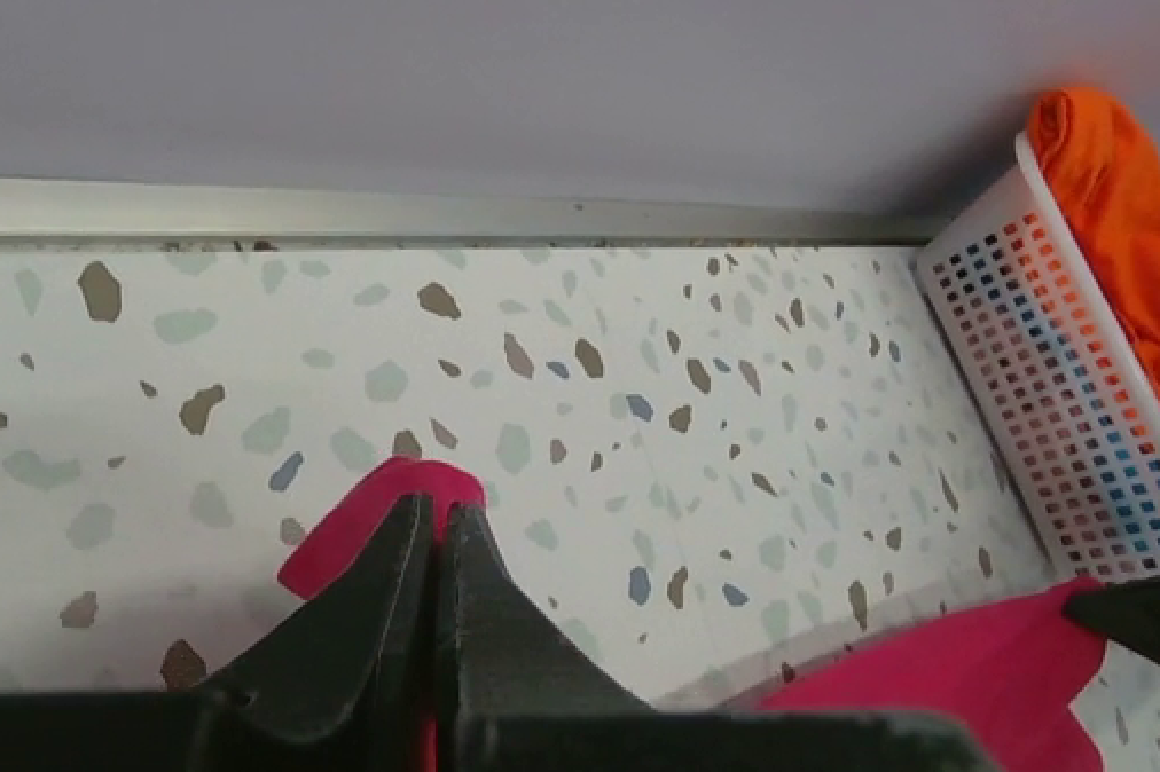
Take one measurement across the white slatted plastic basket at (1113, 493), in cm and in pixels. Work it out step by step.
True size ≈ 10.2 cm
Opposite edges: (983, 415), (1128, 341)
Size in the image = √((1128 − 983)² + (415 − 341)²) = 163 px
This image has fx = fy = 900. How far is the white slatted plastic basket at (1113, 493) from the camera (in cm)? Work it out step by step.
Distance = focal length × true size ÷ size in the image = 900 × 10.2 ÷ 163 = 56.3 cm
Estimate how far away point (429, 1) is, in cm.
27.2
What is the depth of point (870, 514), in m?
0.475
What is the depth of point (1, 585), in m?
0.231
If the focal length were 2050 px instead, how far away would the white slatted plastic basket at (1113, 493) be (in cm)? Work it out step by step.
Distance = focal length × true size ÷ size in the image = 2050 × 10.2 ÷ 163 = 128.3 cm
